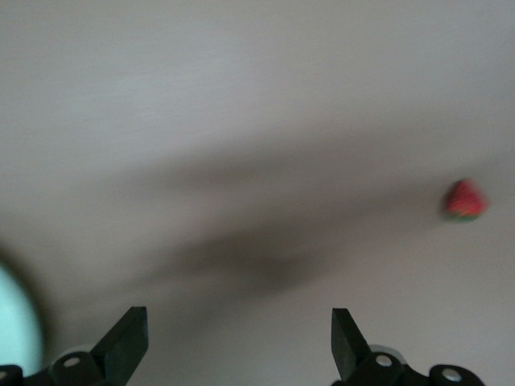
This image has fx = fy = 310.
Input: Ignoring left-right and up-down, how far ahead of the fingers along the approach axis is the red strawberry (cm)? No need to be exact. Number only.
Output: 13
Input: To center the red strawberry on the gripper's axis, what sideways and vertical motion is required (cm)? No need to be exact.
Output: 20 right, 4 up
